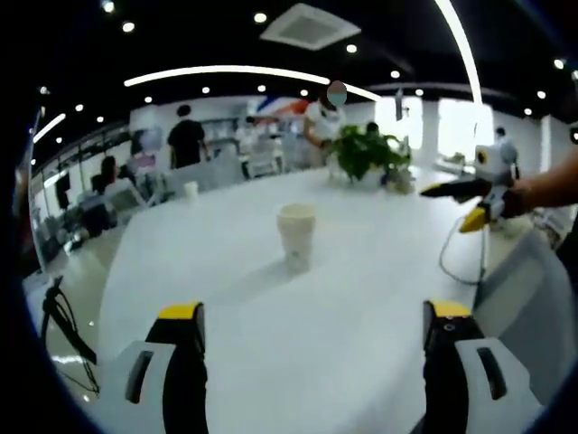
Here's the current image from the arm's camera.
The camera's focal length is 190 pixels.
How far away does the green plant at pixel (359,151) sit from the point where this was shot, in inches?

32.0

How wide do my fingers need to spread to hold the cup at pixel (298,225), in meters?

0.056

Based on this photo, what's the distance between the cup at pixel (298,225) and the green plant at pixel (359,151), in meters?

0.634

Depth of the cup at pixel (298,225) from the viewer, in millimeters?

333

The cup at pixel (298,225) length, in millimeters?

138

